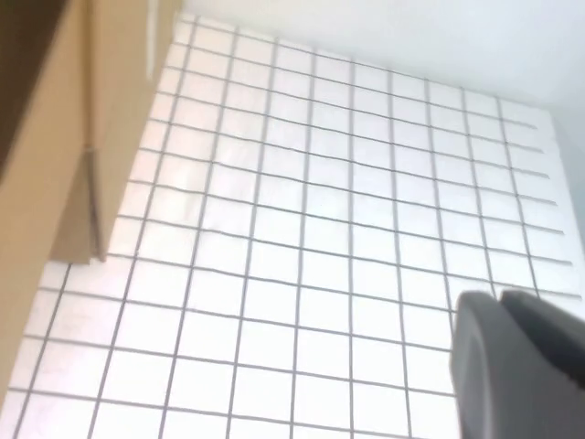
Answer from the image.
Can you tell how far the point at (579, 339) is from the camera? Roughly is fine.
The range from the camera to the point at (579, 339) is 0.09 metres.
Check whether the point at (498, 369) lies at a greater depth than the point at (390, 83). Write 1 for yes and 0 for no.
0
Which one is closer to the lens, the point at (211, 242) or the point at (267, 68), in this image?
Comparing the point at (211, 242) and the point at (267, 68), the smaller distance from the camera belongs to the point at (211, 242).
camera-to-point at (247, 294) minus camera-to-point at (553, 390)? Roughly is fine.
The distance from the camera to the point at (247, 294) exceeds that to the point at (553, 390) by 0.41 metres.
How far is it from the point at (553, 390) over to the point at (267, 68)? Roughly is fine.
The real-world distance between the point at (553, 390) and the point at (267, 68) is approximately 0.61 metres.
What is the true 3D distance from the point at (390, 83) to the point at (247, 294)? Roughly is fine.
The estimated distance from the point at (247, 294) to the point at (390, 83) is 0.35 metres.
